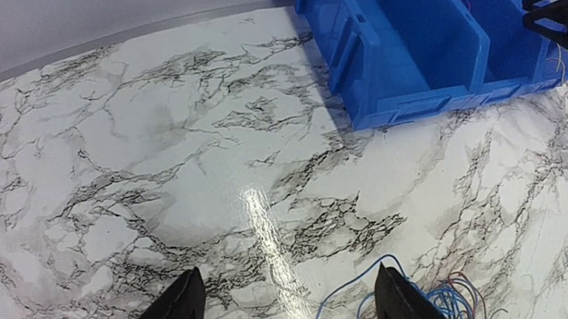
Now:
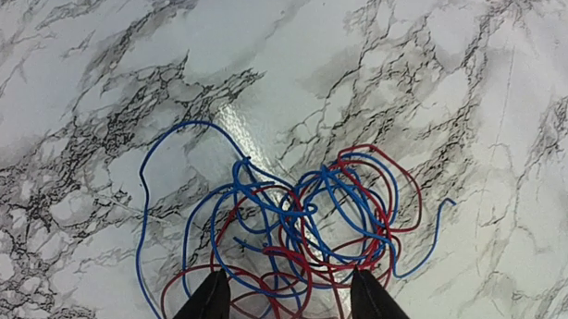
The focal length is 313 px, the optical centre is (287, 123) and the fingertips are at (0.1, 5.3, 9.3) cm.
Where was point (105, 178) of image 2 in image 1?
[290, 276]
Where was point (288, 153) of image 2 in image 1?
[416, 272]
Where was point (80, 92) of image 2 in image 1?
[268, 203]
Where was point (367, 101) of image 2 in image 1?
[461, 243]
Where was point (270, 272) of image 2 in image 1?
out of view
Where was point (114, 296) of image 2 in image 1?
out of view
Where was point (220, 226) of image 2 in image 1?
[371, 316]
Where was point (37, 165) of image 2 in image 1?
[219, 254]
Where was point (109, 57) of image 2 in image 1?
[295, 180]
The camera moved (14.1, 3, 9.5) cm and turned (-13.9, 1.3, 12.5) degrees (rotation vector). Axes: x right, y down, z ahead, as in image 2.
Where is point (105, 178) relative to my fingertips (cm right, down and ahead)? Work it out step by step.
In image 1: (290, 276)
Lens distortion: too large to triangulate
Depth: about 18.4 cm
Right of the camera: about -12.2 cm
Down from the camera: about 3.7 cm
Offset = (right, down, depth) - fingertips = (-12.2, 3.7, 18.4) - (0.1, 5.3, 9.3) = (-12.3, -1.6, 9.1) cm
If I closed now, would that point be between the fingertips? no
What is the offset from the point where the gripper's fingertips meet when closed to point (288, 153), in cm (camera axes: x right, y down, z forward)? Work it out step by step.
In image 1: (416, 272)
Lens distortion: too large to triangulate
Depth: about 19.7 cm
Right of the camera = (x - centre x) * depth / focal length = (288 - 287) * 19.7 / 313 = 0.1 cm
Down from the camera = (y - centre y) * depth / focal length = (153 - 123) * 19.7 / 313 = 1.9 cm
Offset = (right, down, depth) - fingertips = (0.1, 1.9, 19.7) - (0.1, 5.3, 9.3) = (0.0, -3.4, 10.4) cm
If I closed now, would that point be between the fingertips? no
